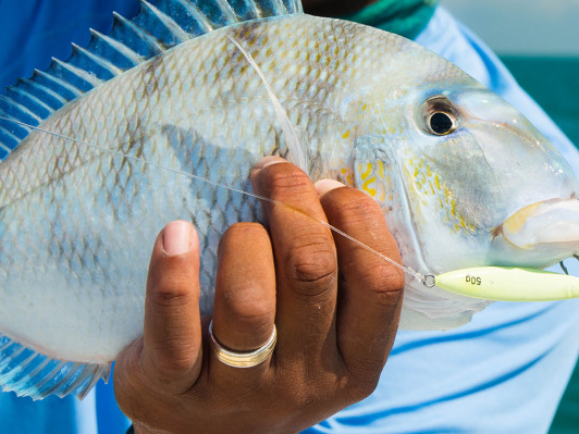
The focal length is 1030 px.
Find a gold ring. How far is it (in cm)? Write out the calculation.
Position in the image: (242, 355)
Edges: (212, 349), (271, 352)
Span in the image = sqrt((271 - 212)^2 + (352 - 349)^2) = 59 px
Physical span: about 2.1 cm
Distance from the camera = focal length * physical span / span in the image = 1030 * 2.1 / 59 = 36.7 cm
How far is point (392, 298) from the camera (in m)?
0.364
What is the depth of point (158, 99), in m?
0.386
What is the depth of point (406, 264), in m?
0.371
